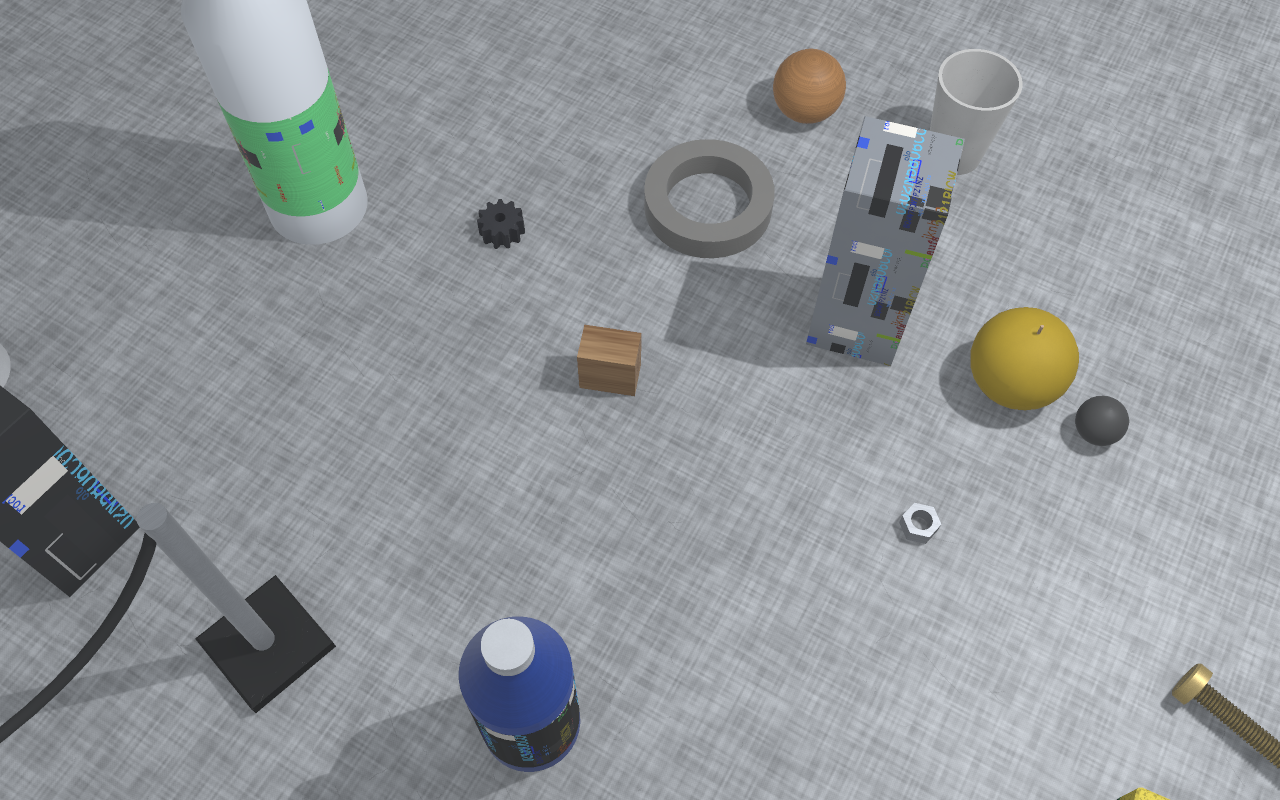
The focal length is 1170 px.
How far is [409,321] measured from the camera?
0.989 m

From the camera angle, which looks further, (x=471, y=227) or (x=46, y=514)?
(x=471, y=227)

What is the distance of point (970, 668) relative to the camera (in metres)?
0.847

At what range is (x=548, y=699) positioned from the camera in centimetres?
69.9

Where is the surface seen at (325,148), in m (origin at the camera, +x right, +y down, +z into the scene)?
(-0.254, -0.203, 0.942)

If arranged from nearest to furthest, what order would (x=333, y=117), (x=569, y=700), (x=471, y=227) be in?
1. (x=569, y=700)
2. (x=333, y=117)
3. (x=471, y=227)

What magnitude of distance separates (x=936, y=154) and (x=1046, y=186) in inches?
11.61

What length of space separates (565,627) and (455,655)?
82 millimetres

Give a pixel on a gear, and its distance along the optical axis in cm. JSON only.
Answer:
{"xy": [501, 224], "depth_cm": 101.5}

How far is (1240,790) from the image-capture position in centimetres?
80.6

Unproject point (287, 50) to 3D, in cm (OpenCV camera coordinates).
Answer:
(-25.5, -25.3, 84.6)

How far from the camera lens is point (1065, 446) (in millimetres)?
935

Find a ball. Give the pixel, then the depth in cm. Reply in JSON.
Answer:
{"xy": [809, 86], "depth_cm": 104.4}

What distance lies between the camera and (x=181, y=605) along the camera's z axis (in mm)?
867

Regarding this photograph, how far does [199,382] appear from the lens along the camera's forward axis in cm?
95.9

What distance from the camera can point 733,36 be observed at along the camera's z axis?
45.38 inches

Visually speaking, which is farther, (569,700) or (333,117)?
(333,117)

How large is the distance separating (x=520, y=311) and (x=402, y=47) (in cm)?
33.4

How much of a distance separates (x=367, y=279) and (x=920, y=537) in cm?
50.9
